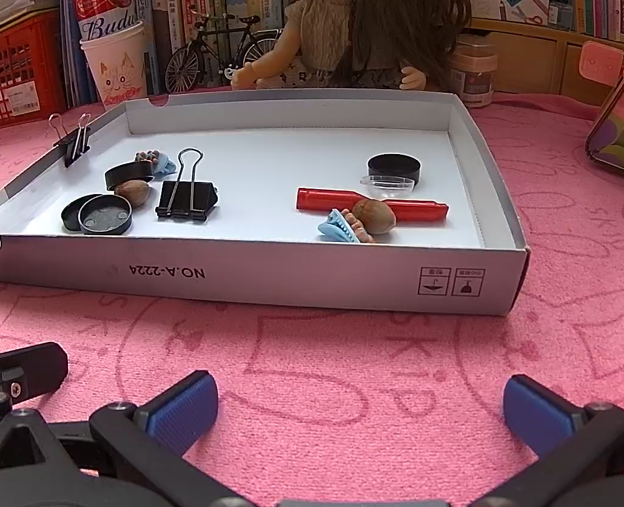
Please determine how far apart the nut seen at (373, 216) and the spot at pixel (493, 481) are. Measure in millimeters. 144 mm
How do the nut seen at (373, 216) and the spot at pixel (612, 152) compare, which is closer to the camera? the nut seen at (373, 216)
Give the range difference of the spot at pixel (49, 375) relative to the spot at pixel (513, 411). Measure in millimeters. 29 mm
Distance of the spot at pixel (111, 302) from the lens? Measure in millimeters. 203 mm
